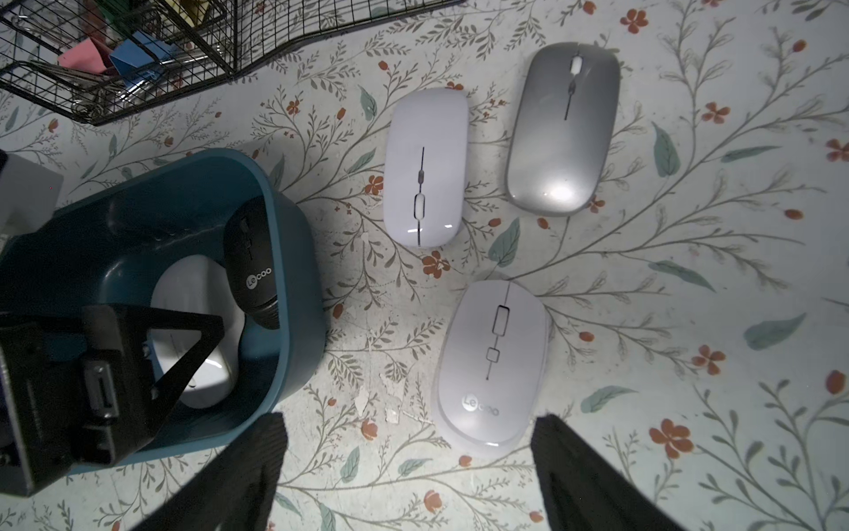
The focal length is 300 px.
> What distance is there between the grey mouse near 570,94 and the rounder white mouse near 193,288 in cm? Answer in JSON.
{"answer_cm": 29.5}
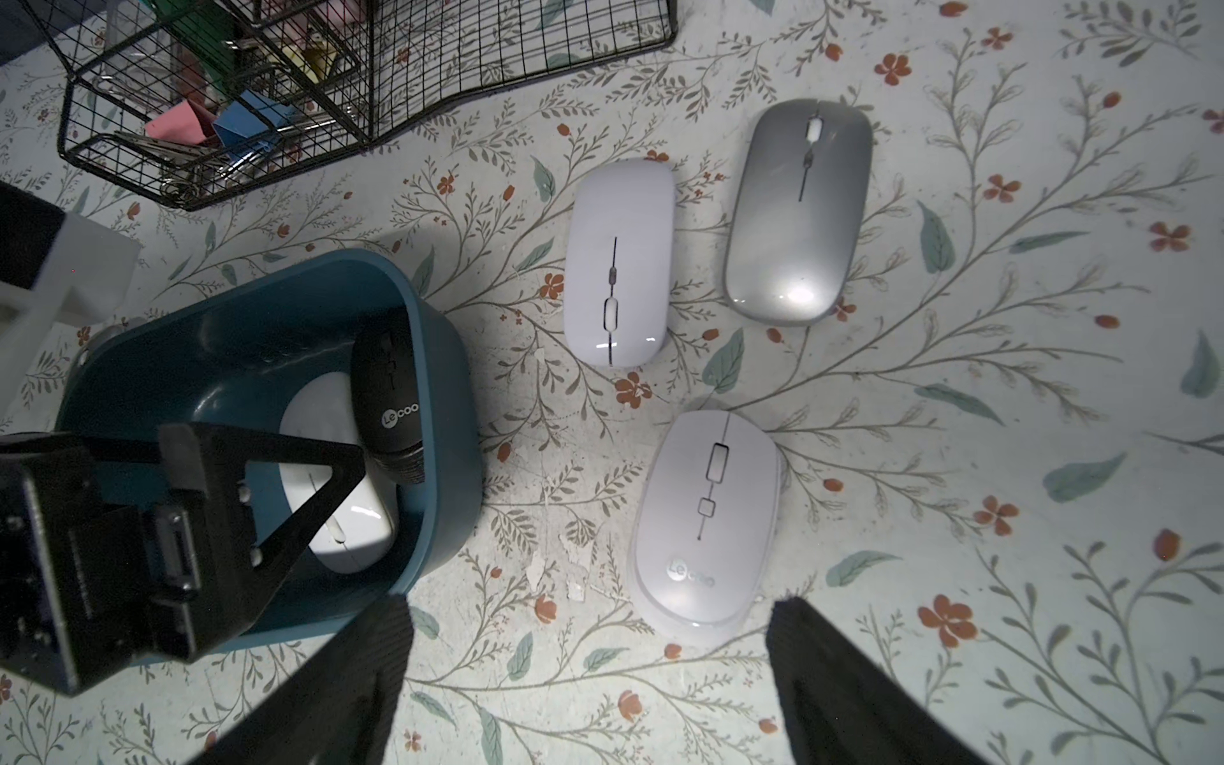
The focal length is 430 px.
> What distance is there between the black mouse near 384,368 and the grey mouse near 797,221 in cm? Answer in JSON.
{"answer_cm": 22.7}
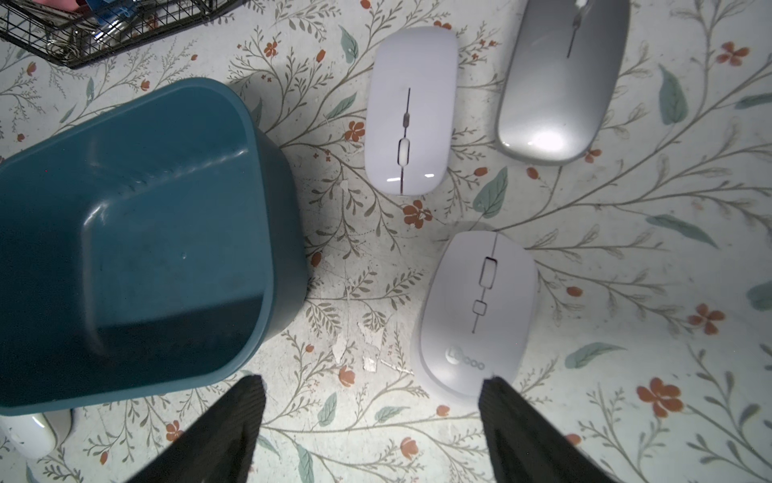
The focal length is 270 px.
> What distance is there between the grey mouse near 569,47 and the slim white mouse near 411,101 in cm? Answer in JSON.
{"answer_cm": 9.2}
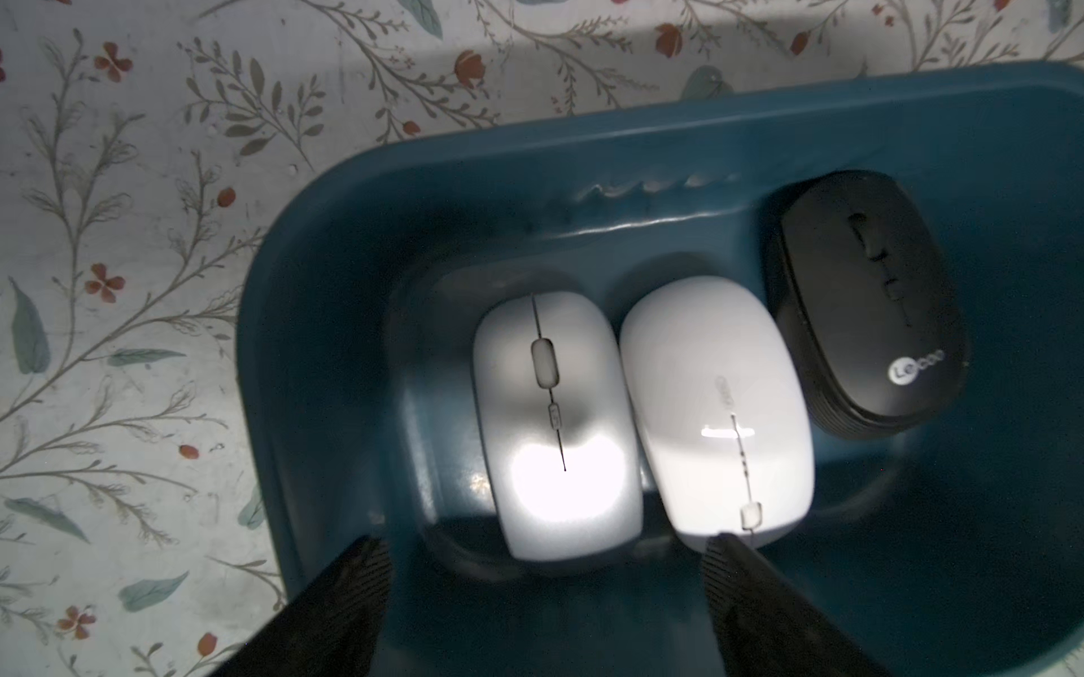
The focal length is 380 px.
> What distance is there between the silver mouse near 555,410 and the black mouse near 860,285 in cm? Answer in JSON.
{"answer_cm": 11.5}
